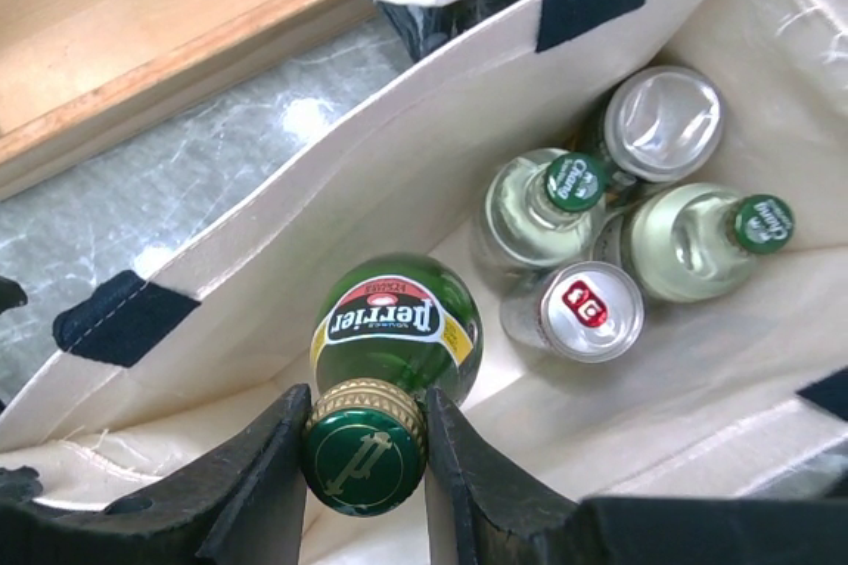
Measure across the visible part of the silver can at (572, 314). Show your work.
Physical size ≈ 4.7 cm
Edges: (572, 266), (572, 357)
Size in the image = 357 - 266 = 91 px
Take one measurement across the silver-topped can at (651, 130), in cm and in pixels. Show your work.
Physical size ≈ 5.4 cm
Edges: (620, 86), (684, 177)
Size in the image = sqrt((684 - 620)^2 + (177 - 86)^2) = 111 px
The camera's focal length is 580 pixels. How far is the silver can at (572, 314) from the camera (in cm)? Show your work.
Depth = focal length * physical size / size in the image = 580 * 4.7 / 91 = 30.0 cm
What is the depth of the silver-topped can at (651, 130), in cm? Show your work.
Depth = focal length * physical size / size in the image = 580 * 5.4 / 111 = 28.2 cm
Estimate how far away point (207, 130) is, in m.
0.437
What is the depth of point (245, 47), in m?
0.393
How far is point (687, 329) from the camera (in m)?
0.333
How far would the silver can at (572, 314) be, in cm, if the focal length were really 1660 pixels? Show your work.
Depth = focal length * physical size / size in the image = 1660 * 4.7 / 91 = 85.7 cm
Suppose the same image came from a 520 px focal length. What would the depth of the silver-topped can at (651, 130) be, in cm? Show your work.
Depth = focal length * physical size / size in the image = 520 * 5.4 / 111 = 25.3 cm
